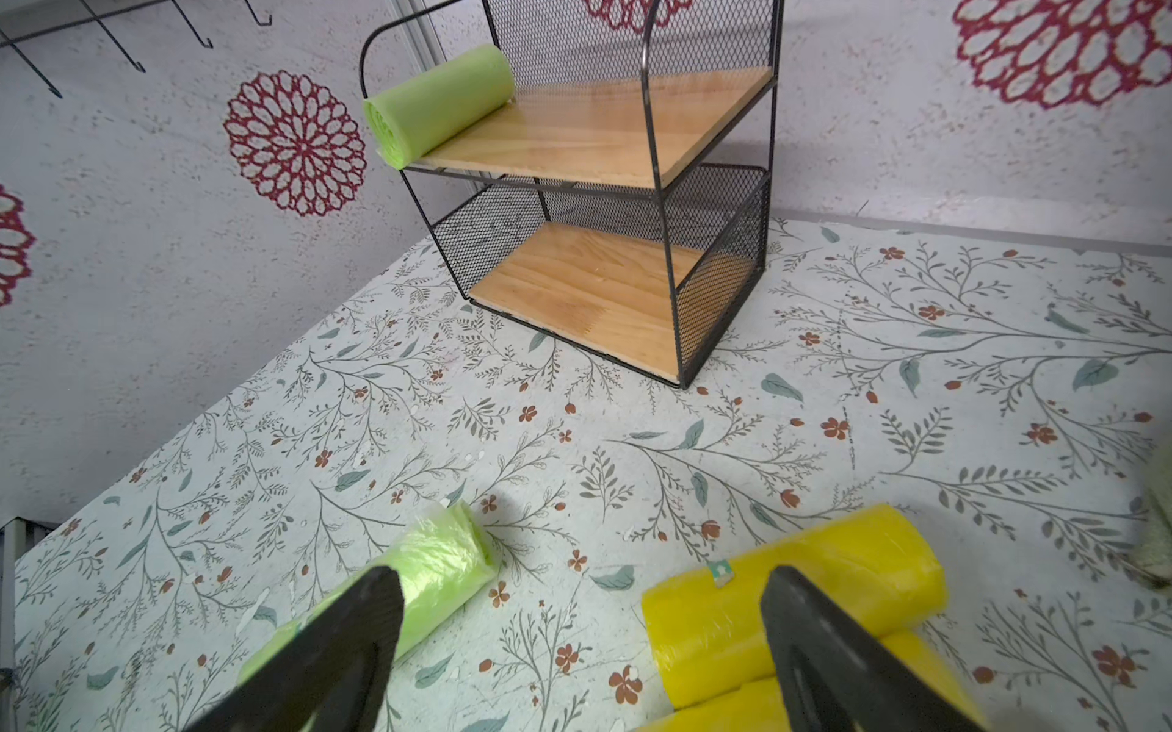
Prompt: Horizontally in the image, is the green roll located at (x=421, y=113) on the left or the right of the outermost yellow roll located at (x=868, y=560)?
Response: Left.

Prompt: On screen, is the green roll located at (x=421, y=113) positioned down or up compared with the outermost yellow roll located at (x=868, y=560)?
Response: Up.

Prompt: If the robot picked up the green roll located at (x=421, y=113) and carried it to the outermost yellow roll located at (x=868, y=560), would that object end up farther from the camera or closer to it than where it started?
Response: Closer.

